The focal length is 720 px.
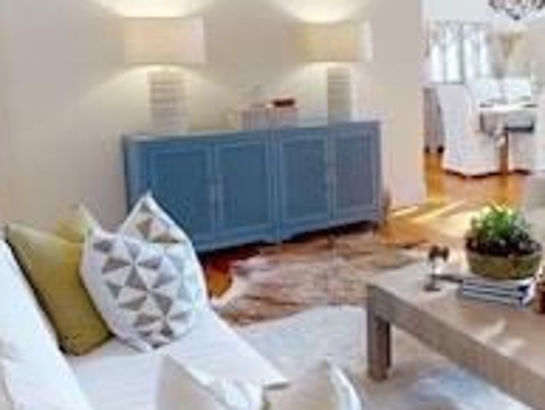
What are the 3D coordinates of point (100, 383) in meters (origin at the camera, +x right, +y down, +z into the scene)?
(-0.46, 0.51, 2.37)

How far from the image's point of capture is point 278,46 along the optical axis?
5.07 meters

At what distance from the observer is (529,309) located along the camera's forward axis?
247 cm

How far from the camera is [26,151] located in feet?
15.0

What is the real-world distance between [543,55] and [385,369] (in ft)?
22.6

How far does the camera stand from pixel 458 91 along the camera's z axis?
277 inches

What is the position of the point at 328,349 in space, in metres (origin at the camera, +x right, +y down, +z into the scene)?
(0.29, 0.65, 3.38)

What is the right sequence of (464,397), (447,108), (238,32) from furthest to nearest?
(447,108) > (238,32) > (464,397)

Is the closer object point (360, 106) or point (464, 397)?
point (464, 397)

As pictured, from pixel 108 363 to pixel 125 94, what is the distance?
2.60 metres

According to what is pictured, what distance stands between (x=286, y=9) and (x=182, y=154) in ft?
4.20

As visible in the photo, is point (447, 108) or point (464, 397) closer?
point (464, 397)

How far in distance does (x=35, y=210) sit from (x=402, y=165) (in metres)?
2.55

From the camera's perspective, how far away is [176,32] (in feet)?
14.7

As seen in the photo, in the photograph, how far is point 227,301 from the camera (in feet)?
13.4

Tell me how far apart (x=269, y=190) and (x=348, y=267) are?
2.59 feet

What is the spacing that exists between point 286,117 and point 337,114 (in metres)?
0.40

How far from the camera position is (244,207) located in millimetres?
4807

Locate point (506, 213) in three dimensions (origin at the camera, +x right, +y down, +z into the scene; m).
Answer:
(0.89, 0.04, 2.61)

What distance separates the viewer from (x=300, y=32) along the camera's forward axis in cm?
509

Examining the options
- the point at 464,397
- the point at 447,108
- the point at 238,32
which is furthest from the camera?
the point at 447,108

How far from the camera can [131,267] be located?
2559 mm

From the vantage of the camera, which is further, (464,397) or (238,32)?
(238,32)
